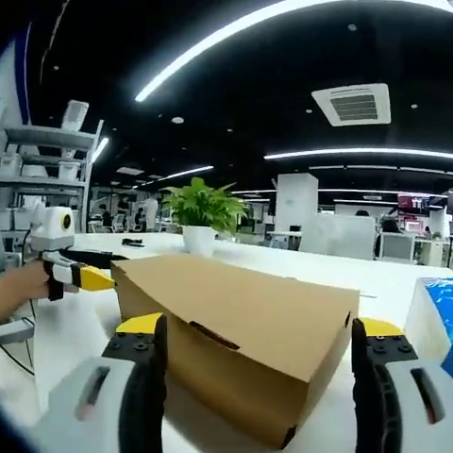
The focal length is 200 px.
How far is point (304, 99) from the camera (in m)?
2.304
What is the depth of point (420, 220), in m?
2.510
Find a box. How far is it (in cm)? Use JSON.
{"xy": [259, 340], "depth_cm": 9.5}
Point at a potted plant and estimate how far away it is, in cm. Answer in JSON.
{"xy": [204, 209], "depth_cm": 79.8}
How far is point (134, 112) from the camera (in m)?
2.522
